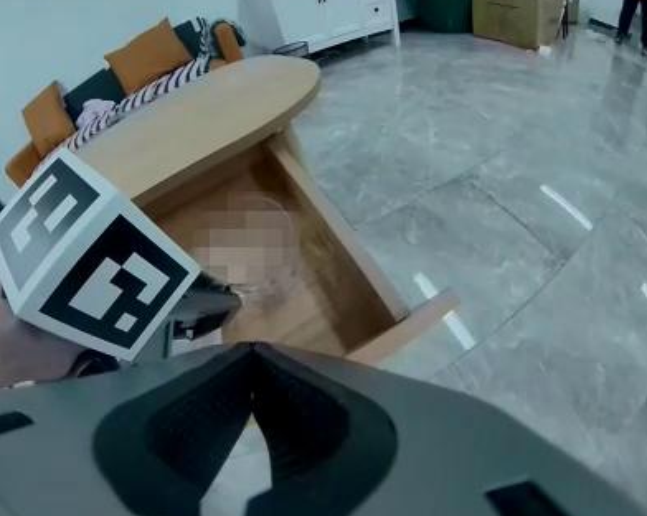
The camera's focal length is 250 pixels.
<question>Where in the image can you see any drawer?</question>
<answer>(354, 272)</answer>
